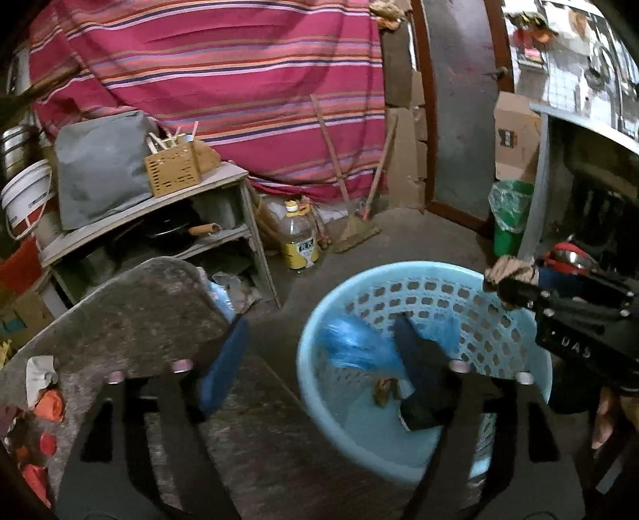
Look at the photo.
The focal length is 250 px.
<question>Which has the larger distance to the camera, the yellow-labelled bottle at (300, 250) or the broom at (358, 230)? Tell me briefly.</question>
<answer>the broom</answer>
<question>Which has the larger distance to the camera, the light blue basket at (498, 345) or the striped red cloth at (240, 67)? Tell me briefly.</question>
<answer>the striped red cloth</answer>
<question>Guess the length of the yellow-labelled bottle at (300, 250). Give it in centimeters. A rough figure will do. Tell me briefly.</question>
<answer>Somewhere around 31 cm.</answer>
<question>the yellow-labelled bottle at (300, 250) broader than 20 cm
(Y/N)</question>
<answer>N.</answer>
